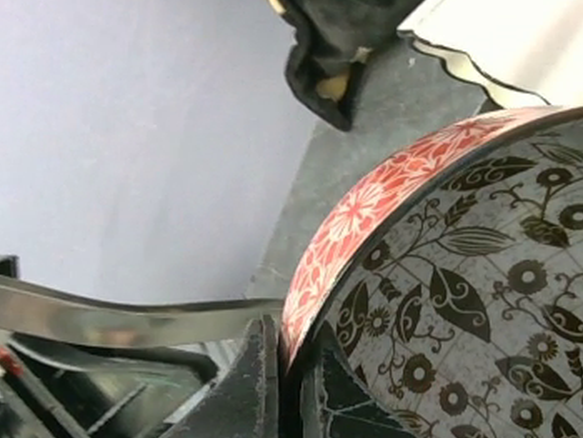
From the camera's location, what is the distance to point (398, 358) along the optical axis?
174mm

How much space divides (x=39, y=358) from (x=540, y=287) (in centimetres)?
30.4

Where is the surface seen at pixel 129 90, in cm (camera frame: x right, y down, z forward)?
(-18.5, -14.5, 75.6)

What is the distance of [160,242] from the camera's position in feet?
2.716

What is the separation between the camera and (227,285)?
2.874 ft

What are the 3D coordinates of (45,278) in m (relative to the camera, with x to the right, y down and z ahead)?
(-0.300, 0.074, 0.795)

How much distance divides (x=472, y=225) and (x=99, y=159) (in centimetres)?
66.1

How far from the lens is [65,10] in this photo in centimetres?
70.9

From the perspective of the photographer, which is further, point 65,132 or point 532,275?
point 65,132

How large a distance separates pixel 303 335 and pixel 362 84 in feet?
1.935

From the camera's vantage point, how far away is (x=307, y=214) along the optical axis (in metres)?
0.702

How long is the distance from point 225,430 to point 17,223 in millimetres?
748

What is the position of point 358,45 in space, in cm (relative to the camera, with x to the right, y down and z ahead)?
(6.3, -16.0, 61.5)

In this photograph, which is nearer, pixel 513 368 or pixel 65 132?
pixel 513 368

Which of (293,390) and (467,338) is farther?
(467,338)

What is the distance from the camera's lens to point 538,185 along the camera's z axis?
0.540ft

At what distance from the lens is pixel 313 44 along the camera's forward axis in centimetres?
63.5

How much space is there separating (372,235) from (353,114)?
0.574m

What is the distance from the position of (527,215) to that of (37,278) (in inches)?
28.61

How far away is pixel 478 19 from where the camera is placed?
0.989 ft

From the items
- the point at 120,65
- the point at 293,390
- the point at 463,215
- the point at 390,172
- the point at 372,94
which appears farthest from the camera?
the point at 120,65

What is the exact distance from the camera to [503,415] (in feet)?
0.592

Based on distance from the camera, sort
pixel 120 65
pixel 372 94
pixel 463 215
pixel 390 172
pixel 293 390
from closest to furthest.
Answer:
1. pixel 293 390
2. pixel 390 172
3. pixel 463 215
4. pixel 372 94
5. pixel 120 65
